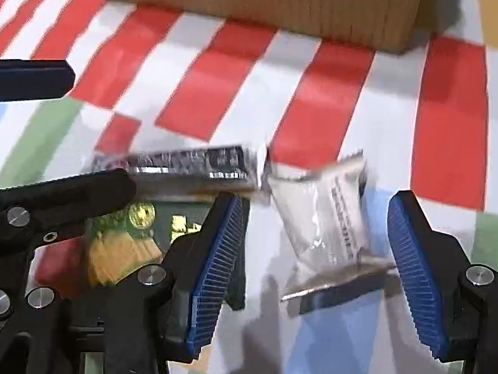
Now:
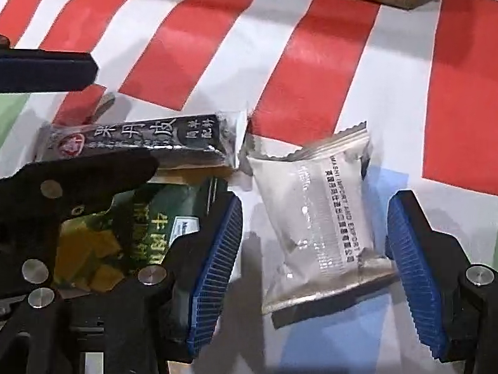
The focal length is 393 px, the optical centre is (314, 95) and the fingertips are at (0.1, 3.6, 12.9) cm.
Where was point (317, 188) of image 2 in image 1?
[324, 202]
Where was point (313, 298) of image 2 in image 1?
[321, 287]
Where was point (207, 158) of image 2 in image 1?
[234, 180]
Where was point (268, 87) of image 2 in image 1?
[282, 122]
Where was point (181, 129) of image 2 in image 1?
[212, 157]
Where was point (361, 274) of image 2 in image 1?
[360, 268]
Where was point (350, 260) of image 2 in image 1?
[351, 257]
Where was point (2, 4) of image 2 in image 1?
[35, 42]
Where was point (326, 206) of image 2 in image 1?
[331, 216]
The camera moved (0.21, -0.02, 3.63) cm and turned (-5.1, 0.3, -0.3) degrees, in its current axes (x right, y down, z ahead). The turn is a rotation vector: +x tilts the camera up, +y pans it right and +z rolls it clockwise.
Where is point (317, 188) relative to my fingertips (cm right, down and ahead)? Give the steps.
In image 1: (324, 202)
Lens distortion: too large to triangulate
Estimated depth ≈ 12.3 cm
Right of the camera = (x - centre x) * depth / focal length = (317 - 314) * 12.3 / 393 = 0.1 cm
Down from the camera = (y - centre y) * depth / focal length = (188 - 95) * 12.3 / 393 = 2.9 cm
Offset = (right, down, depth) - fingertips = (0.1, 2.9, 12.3) - (0.1, 3.6, 12.9) = (0.0, -0.7, -0.6) cm
Would the fingertips close on that exact spot? yes
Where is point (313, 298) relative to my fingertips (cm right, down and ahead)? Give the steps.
In image 1: (321, 287)
Lens distortion: noticeable, but triangulation still works here
Corrected for the turn = (321, 287) rotated by (5.1, -0.3, 0.3) degrees = (318, 245)
Parallax in y = 245 - 298 = -53 px
Pixels from centre = 245 - 95 = 150 px
Depth = (focal length * move down - pixels from centre * move ahead) / parallax = (393 * (-0.02) - 150 * 3.63) / (-53) = (-7.86 - 544.5) / (-53) = -552.36 / (-53) = 10.4 cm
Right of the camera ≈ 0.0 cm
Down from the camera ≈ 5.9 cm
Offset = (right, down, depth) - fingertips = (0.0, 5.9, 10.4) - (0.1, 3.6, 12.9) = (-0.1, 2.3, -2.5) cm
Would the fingertips close on that exact spot? maybe
